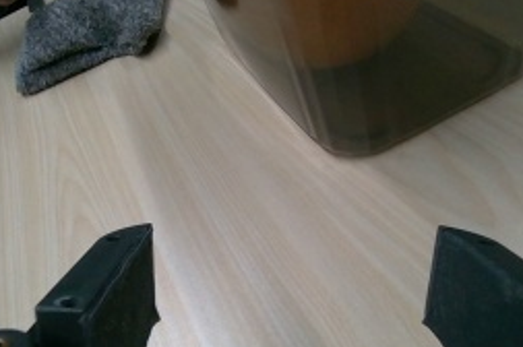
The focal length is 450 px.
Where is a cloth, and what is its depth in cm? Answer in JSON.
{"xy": [94, 27], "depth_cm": 38.6}
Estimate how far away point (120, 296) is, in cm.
7.9
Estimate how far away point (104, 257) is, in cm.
8.5
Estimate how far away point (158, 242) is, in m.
0.238
